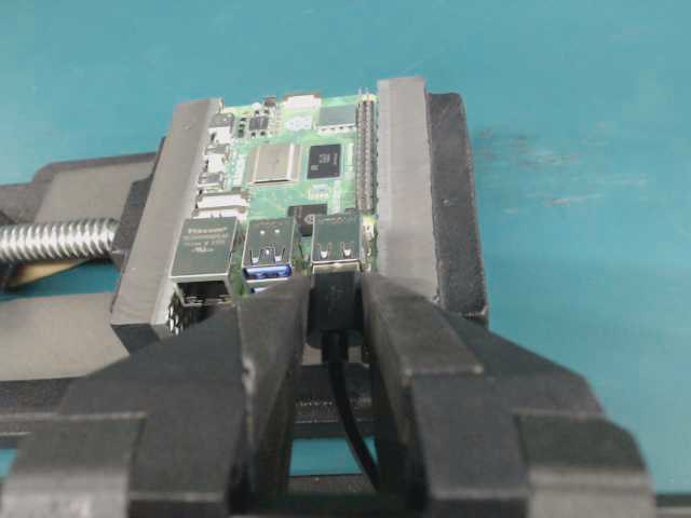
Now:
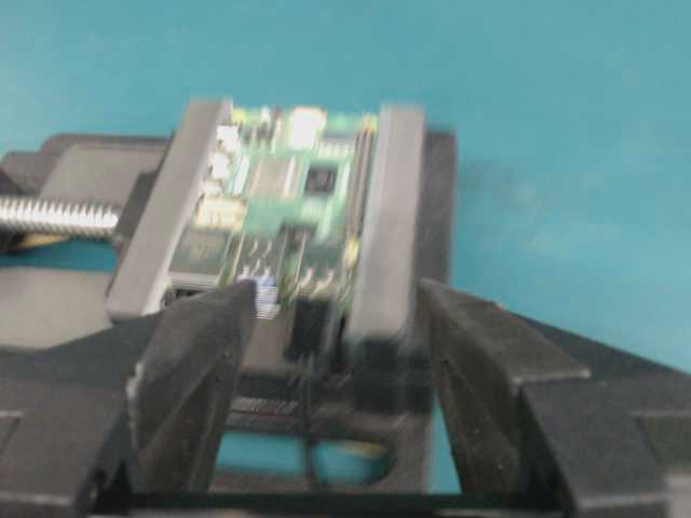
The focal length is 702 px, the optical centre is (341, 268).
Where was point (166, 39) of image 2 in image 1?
[148, 56]
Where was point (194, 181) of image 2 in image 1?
[190, 181]
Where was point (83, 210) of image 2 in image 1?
[79, 230]
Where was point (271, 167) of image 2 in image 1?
[269, 155]
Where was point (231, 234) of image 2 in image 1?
[235, 227]
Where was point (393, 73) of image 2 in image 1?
[385, 54]
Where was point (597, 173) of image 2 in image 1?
[615, 121]
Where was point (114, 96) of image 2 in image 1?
[102, 119]
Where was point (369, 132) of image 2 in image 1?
[369, 105]
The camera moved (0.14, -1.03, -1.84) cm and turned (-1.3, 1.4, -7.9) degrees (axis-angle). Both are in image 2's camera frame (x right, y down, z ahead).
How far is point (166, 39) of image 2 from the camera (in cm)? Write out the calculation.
In image 1: (148, 56)
Lens distortion: small
Without the rotation = (148, 56) rotated by (1.3, -1.4, 7.9) degrees = (161, 11)
Disparity in y = 11 - 39 = -28 px
Pixels from centre = 11 - 268 = -257 px
Depth = (focal length × move down - pixels from centre × move ahead) / disparity = (702 × (-1.03) - (-257) × (-1.84)) / (-28) = (-723.06 - 472.88) / (-28) = -1195.94 / (-28) = 42.7 cm
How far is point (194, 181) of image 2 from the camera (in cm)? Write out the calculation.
In image 1: (190, 181)
Lens distortion: small
Without the rotation = (190, 181) rotated by (1.3, -1.4, 7.9) degrees = (186, 143)
Disparity in y = 143 - 181 = -38 px
Pixels from centre = 143 - 268 = -125 px
Depth = (focal length × move down - pixels from centre × move ahead) / disparity = (702 × (-1.03) - (-125) × (-1.84)) / (-38) = (-723.06 - 230) / (-38) = -953.06 / (-38) = 25.1 cm
